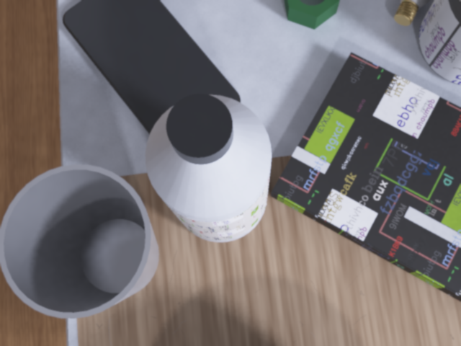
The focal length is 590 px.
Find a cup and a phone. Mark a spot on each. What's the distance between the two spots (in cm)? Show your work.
Cup: pixel (77, 242), depth: about 41.5 cm
Phone: pixel (144, 55), depth: about 45.2 cm
Difference across the image: about 14.4 cm
Depth difference = 45.2 - 41.5 = 3.7 cm
Straight-line distance = sqrt(difference across the image^2 + depth difference^2) = sqrt(14.4^2 + 3.7^2) = 14.9 cm
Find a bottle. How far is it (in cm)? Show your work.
Location: (211, 165)
Edges: (146, 160), (269, 174)
Apparent span = sqrt((269 - 146)^2 + (174 - 160)^2) = 124 px
Real span: about 6.5 cm
Distance = focal length * real span / apparent span = 590 * 6.5 / 124 = 30.9 cm
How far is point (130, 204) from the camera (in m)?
0.366
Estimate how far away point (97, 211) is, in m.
0.404
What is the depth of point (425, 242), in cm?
40.2
